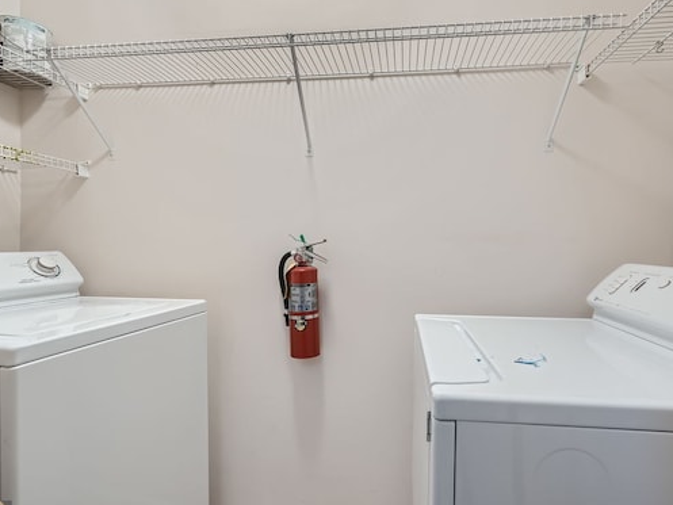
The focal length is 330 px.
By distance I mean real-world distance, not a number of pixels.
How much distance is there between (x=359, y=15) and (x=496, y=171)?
0.82 m

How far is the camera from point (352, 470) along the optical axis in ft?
4.42

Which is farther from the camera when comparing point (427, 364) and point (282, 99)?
point (282, 99)

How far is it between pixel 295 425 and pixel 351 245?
2.53 feet

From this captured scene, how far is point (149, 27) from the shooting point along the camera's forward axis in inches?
56.3

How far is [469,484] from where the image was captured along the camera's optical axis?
1.78 feet

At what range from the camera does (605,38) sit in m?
1.11

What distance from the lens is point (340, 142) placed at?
1309mm

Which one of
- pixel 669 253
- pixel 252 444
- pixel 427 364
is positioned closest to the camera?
pixel 427 364

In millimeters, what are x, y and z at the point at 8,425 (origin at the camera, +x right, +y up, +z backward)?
(-652, -345, -722)

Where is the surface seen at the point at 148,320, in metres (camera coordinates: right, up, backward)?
(-0.57, -0.20, -1.05)

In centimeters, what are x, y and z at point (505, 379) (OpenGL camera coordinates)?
(32, -24, -60)

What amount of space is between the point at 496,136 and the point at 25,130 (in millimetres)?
2032

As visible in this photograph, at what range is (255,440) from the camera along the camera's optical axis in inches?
55.9

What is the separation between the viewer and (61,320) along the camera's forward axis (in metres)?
1.01

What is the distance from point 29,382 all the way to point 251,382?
781 mm

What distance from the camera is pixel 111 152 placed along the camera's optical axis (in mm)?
1486

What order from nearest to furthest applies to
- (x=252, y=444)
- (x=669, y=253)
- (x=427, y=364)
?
(x=427, y=364), (x=669, y=253), (x=252, y=444)

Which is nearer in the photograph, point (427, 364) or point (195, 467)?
point (427, 364)

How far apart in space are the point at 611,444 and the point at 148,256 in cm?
160

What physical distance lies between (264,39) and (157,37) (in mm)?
600

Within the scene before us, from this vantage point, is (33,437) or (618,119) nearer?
(33,437)

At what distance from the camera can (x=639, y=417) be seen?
493 millimetres
